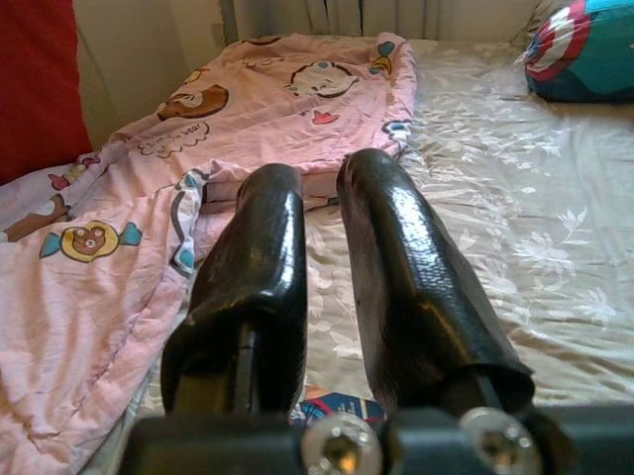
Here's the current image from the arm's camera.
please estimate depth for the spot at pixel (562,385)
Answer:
42.5 centimetres
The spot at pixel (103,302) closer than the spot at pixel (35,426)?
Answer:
no
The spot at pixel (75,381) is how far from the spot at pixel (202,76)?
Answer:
85.6 centimetres
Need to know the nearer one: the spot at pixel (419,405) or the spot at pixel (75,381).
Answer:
the spot at pixel (419,405)
